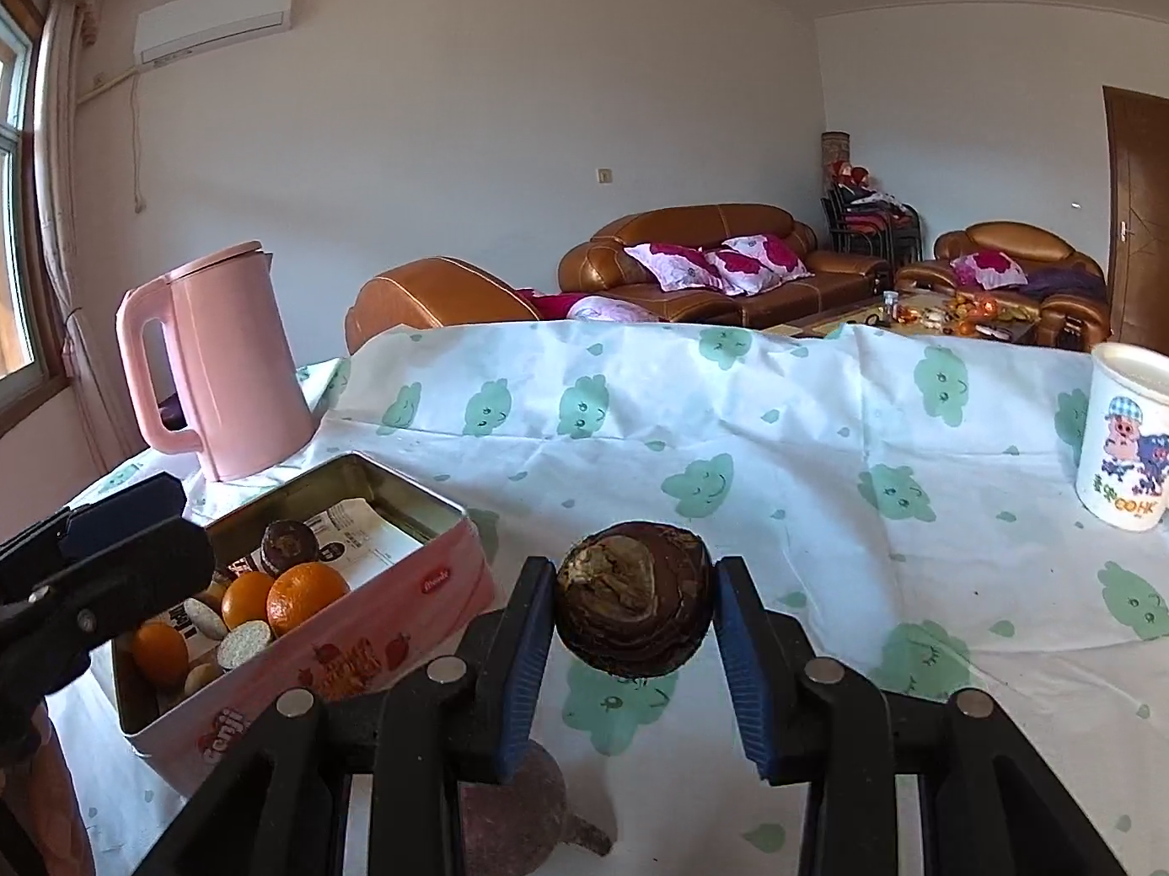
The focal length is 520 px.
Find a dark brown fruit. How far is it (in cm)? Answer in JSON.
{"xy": [635, 597], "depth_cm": 10.5}
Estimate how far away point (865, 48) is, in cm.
322.1
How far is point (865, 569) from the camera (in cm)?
22.0
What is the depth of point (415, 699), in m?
0.07
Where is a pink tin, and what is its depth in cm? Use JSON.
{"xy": [355, 650], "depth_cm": 18.0}
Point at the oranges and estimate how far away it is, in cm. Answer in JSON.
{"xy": [304, 595], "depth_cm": 19.5}
